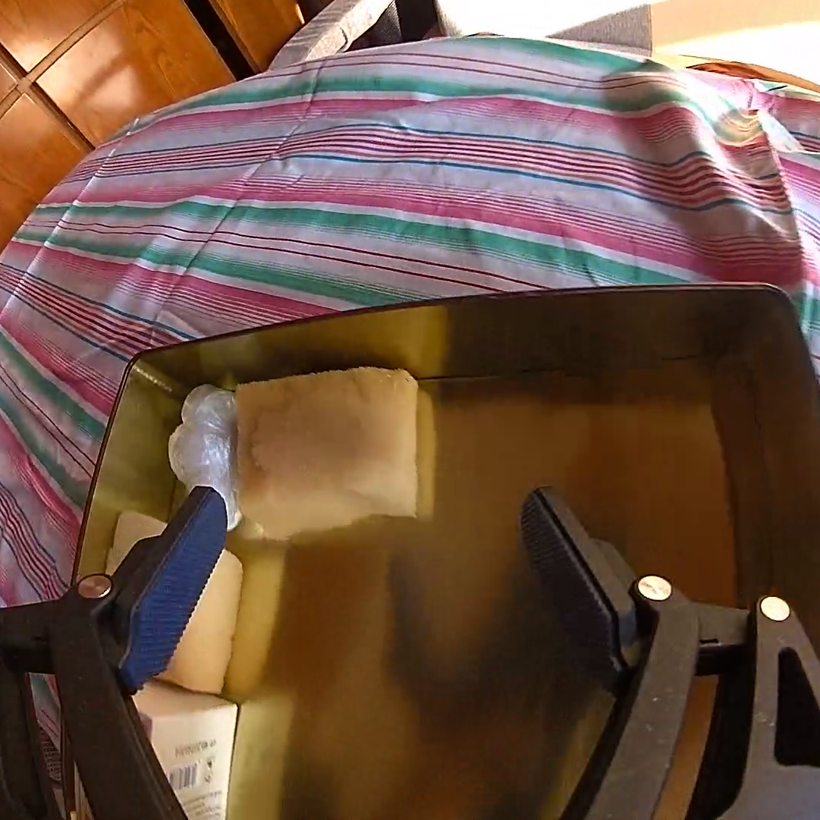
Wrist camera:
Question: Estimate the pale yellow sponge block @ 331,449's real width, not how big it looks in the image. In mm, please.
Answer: About 70 millimeters across.

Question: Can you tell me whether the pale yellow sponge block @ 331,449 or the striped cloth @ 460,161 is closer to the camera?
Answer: The pale yellow sponge block, by the look of it.

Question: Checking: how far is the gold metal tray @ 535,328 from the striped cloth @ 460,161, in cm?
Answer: ~14.3 centimeters

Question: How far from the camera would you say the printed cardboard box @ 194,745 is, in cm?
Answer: The depth is 12.7 centimeters.

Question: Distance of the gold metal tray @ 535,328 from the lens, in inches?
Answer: About 6.2 inches.

